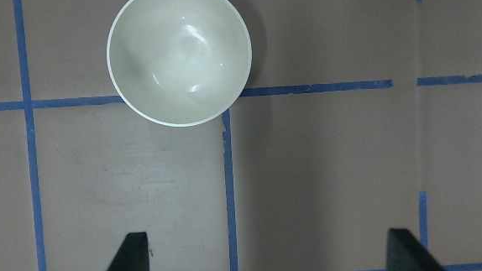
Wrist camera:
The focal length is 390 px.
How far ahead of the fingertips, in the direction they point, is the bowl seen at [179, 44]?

About 318 mm, forward only.

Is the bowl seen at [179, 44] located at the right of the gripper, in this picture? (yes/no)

no

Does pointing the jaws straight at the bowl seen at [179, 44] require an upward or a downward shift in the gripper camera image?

Shift up, then it points at the bowl seen at [179, 44].

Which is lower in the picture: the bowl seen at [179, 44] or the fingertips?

In the picture, the fingertips appear lower than the bowl seen at [179, 44].

